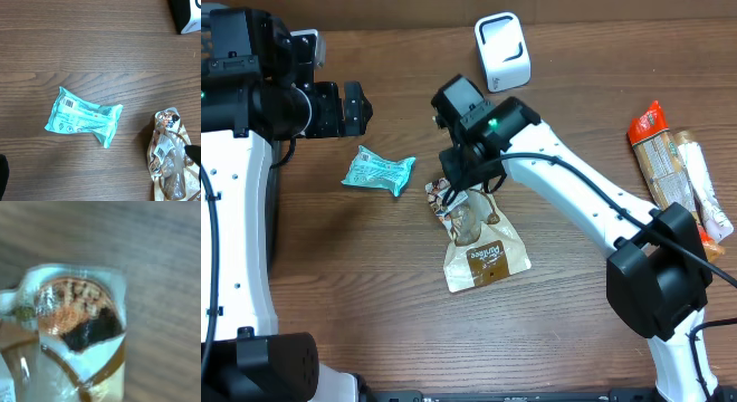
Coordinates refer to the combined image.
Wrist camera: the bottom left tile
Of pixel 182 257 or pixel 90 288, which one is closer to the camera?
pixel 90 288

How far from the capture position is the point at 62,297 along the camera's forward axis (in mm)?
167

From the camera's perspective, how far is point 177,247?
0.630ft

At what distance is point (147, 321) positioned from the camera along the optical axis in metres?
0.193

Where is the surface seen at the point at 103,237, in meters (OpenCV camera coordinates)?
(0.000, -0.031, 0.188)

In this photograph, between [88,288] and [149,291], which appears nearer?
[88,288]

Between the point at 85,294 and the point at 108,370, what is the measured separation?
3.8 cm

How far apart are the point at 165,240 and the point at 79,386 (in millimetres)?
81

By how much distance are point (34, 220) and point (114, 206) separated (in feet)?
0.128

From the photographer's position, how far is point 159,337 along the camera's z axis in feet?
0.637

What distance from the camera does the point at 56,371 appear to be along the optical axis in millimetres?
165

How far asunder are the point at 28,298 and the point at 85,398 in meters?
0.053

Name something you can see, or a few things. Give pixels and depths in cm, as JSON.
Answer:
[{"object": "snack pouch", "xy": [61, 323], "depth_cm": 16.6}]

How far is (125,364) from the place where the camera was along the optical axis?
0.193 m

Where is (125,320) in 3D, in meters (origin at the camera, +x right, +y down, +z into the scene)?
(0.011, 0.009, 0.188)

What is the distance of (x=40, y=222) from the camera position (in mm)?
184

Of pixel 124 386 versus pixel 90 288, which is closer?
pixel 90 288

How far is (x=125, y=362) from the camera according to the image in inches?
7.60
